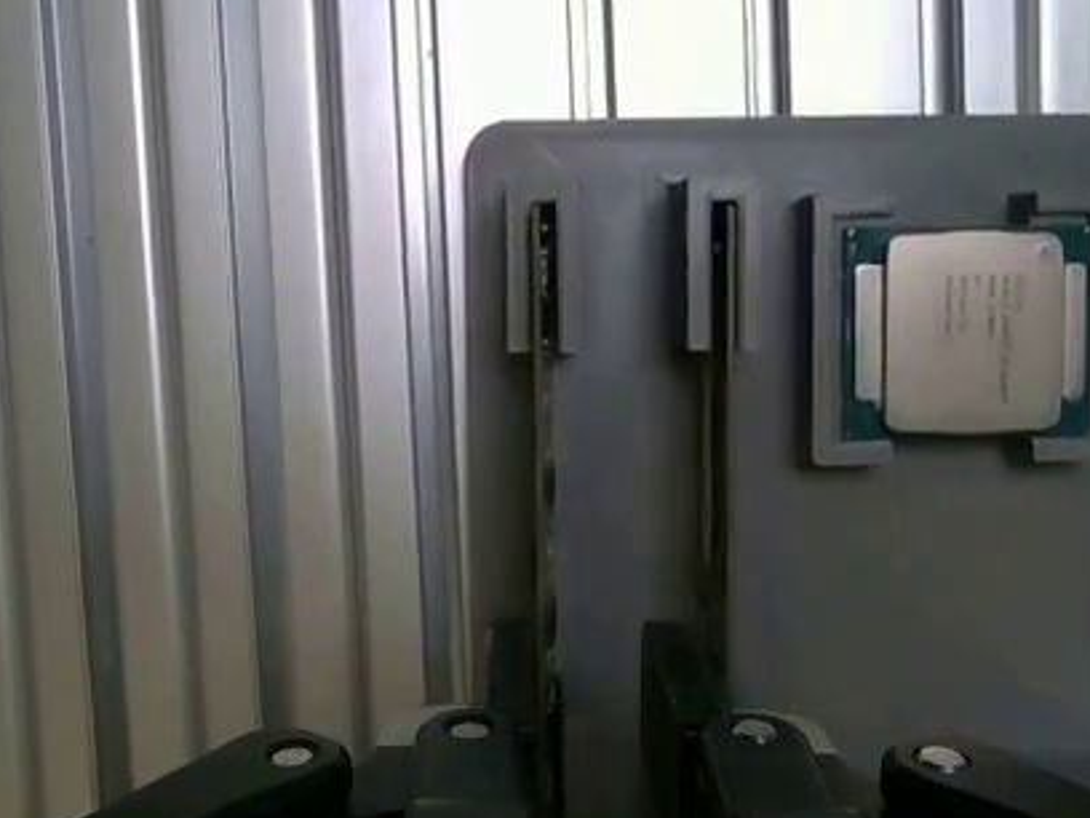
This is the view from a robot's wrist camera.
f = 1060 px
grip width for the square metal-capped processor at [976, 298]: 37 millimeters
the square metal-capped processor at [976, 298] z distance from camera: 218 millimeters
